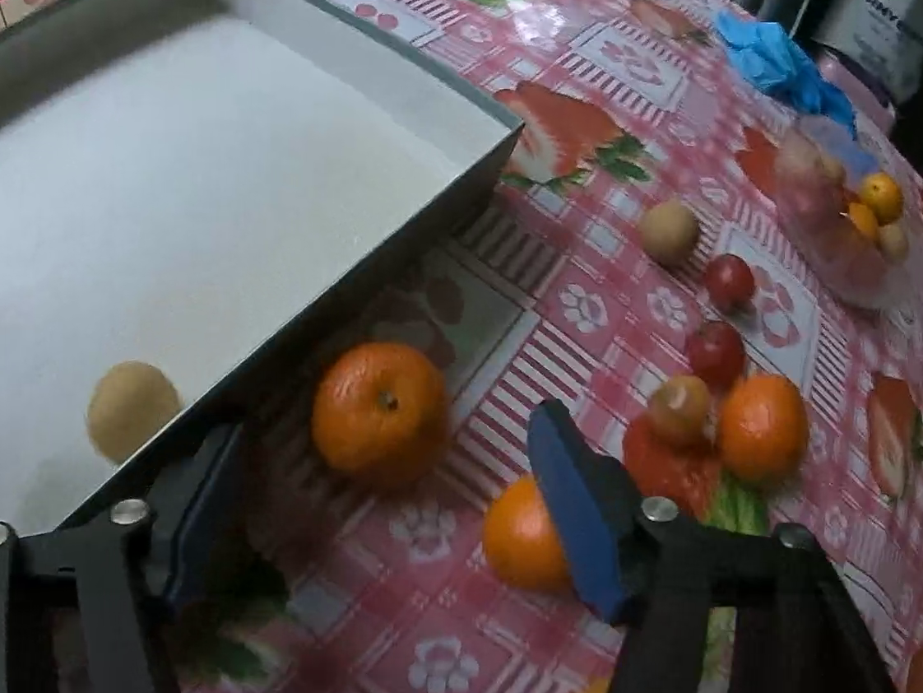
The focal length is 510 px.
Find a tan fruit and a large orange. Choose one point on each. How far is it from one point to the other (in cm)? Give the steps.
Tan fruit: pixel (670, 232), depth ≈ 17.6 cm
Large orange: pixel (378, 407), depth ≈ 11.4 cm
Difference across the image ≈ 12.2 cm
Depth difference = 17.6 - 11.4 = 6.2 cm
Total distance = sqrt(difference across the image^2 + depth difference^2) = sqrt(12.2^2 + 6.2^2) = 13.7 cm
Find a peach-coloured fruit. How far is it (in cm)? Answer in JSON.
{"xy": [679, 409], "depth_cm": 13.9}
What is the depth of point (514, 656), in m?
0.110
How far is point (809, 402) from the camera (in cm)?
16.5
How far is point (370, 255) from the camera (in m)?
0.130
